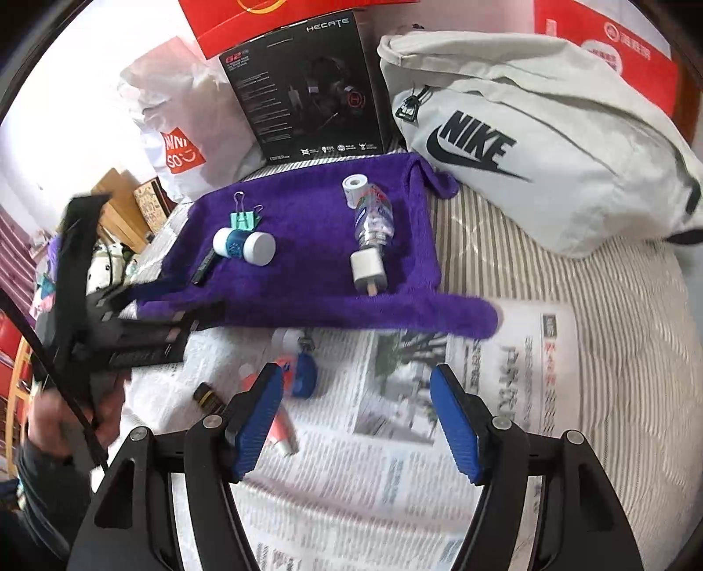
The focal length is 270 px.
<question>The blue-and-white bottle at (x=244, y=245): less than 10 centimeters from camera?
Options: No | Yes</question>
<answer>No</answer>
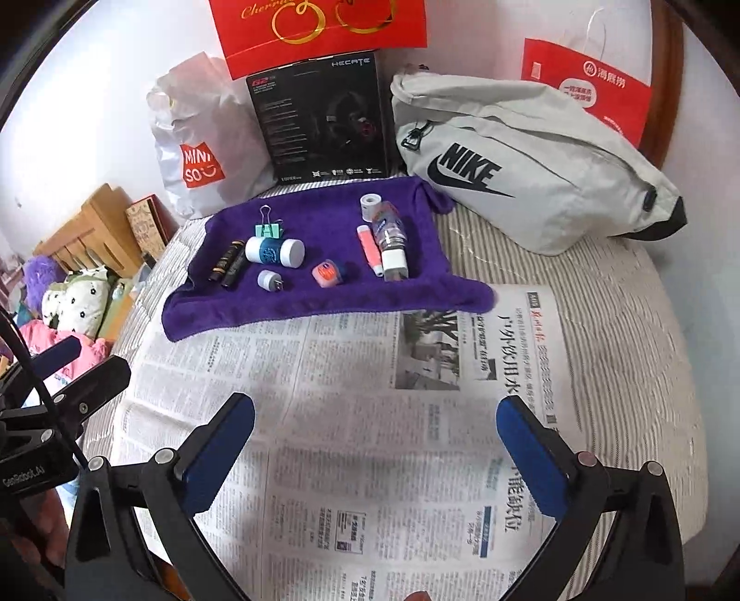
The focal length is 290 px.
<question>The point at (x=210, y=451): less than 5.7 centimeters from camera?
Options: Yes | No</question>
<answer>No</answer>
